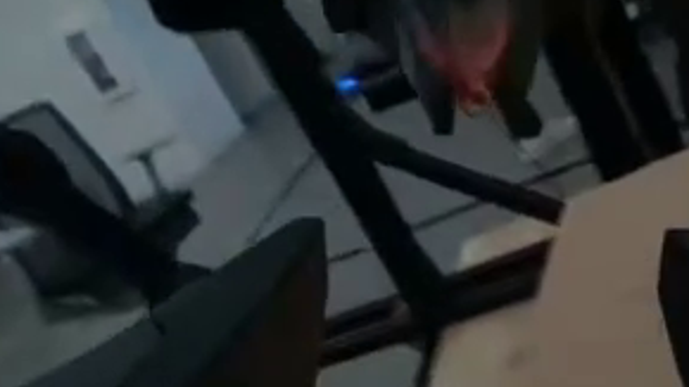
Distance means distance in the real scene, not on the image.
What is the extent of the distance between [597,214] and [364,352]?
44.7 centimetres

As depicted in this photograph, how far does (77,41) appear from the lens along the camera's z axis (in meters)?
4.91

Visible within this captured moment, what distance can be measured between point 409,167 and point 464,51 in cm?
61.3

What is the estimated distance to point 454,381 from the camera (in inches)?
29.34

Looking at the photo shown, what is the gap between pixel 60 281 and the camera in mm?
2826

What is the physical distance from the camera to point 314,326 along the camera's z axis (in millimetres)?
104

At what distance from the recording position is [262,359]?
0.08 metres

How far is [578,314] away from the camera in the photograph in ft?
1.37

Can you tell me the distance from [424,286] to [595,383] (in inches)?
18.11

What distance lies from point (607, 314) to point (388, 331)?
476 millimetres

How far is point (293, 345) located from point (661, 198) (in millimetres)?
425

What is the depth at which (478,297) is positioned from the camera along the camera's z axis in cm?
82.5

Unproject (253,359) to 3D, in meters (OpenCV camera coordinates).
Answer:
(-0.009, 0.016, 0.078)

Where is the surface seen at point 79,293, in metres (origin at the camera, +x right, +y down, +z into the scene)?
(-0.913, 0.340, 2.834)

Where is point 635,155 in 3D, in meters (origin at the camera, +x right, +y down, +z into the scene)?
(0.435, -0.056, 1.117)

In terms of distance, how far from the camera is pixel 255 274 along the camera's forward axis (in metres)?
0.09

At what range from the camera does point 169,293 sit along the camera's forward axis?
2.674ft
